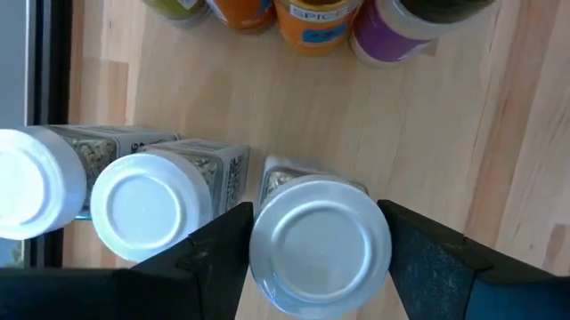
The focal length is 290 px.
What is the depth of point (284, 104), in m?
0.208
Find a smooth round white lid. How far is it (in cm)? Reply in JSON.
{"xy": [42, 172], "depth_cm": 11.1}
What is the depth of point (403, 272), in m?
0.086
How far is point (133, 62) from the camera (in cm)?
25.4
